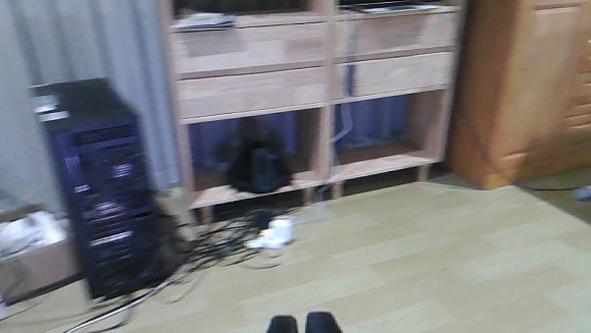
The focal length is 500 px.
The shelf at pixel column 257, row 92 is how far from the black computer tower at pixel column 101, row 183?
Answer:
0.63m
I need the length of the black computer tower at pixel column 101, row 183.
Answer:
0.75m
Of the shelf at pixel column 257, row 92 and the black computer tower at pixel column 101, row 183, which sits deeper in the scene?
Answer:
the shelf
